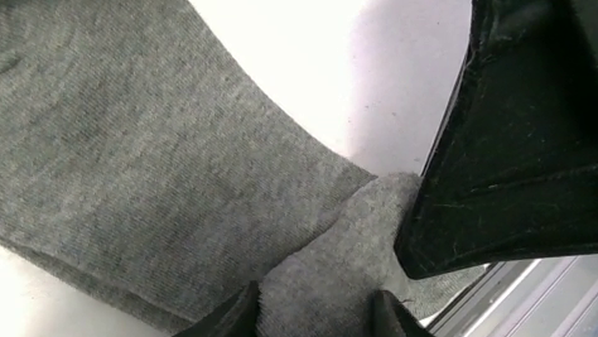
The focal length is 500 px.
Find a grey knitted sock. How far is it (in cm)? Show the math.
Location: (106, 141)
Opposite edges: (64, 278), (237, 67)
Apparent size = √((237 − 64)² + (278 − 67)²) = 273 px
Real size ≈ 8.4 cm
Distance from the camera = focal length × real size / apparent size = 500 × 8.4 / 273 = 15.4 cm
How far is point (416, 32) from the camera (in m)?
0.20
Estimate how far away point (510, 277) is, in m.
0.23
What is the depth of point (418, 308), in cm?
18.5
